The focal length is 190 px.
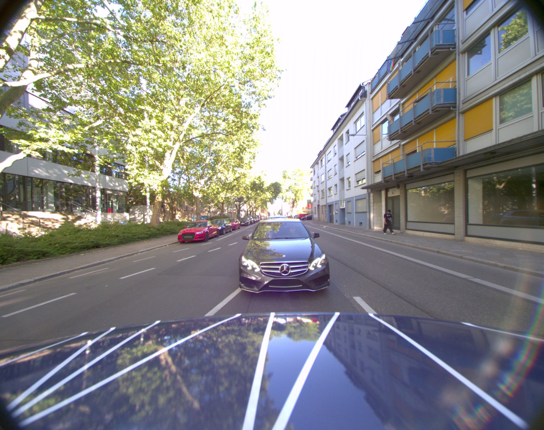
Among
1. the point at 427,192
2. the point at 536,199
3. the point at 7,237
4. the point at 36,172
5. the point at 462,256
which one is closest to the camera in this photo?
the point at 462,256

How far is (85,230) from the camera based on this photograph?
32.9ft

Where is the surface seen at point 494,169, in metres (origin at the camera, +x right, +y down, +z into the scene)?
(8.84, -1.88, 7.61)

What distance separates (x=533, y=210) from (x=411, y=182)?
8.76 meters

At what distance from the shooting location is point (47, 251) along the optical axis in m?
7.75

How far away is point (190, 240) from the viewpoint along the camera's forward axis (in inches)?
468

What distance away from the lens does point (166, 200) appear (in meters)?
42.1

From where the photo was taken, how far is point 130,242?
1143cm

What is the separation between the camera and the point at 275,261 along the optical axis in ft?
11.7

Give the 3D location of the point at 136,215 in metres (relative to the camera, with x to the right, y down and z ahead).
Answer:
(-26.43, -0.28, 36.94)

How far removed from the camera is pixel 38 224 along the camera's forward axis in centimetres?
1272

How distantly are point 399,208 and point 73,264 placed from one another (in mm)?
17819

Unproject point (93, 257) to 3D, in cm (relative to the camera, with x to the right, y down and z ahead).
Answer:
(-797, 179, 846)

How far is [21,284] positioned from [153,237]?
8453mm

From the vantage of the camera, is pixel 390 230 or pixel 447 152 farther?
pixel 390 230

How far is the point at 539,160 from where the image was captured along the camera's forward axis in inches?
249

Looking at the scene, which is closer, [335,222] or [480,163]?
[480,163]

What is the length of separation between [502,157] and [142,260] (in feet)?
49.0

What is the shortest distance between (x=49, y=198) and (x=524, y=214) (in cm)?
3957

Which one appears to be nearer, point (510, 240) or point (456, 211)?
point (510, 240)

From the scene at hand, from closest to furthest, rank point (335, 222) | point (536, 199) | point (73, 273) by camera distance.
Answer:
point (73, 273), point (536, 199), point (335, 222)

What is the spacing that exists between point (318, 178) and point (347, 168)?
672 inches

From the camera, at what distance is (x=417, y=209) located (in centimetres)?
1280
